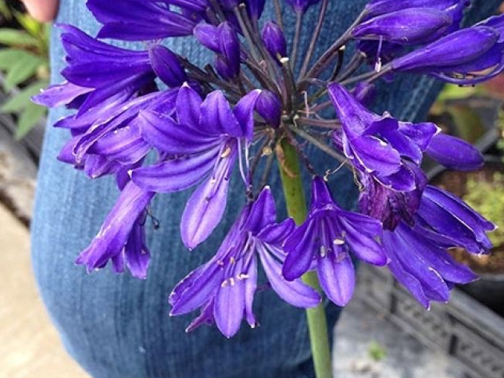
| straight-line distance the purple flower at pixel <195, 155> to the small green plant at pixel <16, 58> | 0.529 m |
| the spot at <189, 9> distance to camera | 0.501 m |
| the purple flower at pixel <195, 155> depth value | 0.490 m |
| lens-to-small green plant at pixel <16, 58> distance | 0.987 m |
